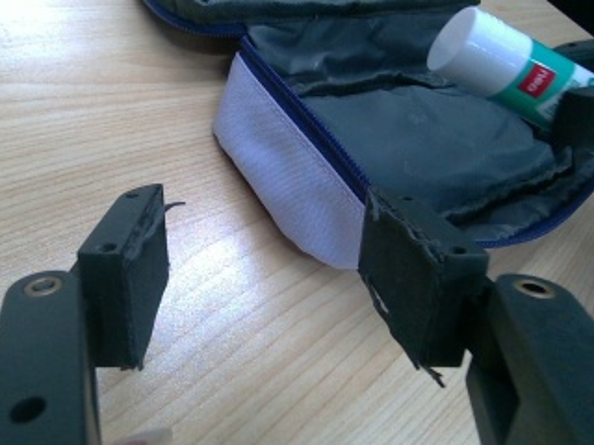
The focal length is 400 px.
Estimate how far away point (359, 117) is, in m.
0.214
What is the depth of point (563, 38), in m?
0.403
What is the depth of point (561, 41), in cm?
39.5
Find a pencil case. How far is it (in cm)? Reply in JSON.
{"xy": [338, 119], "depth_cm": 20.8}
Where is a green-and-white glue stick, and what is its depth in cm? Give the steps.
Position in the image: (487, 56)
Opposite edges: (442, 31), (559, 99)
Span in the image = √((559 − 442)² + (99 − 31)²) = 135 px
Actual span ≈ 5.1 cm
Distance from the camera = focal length × actual span ÷ span in the image = 400 × 5.1 ÷ 135 = 15.1 cm
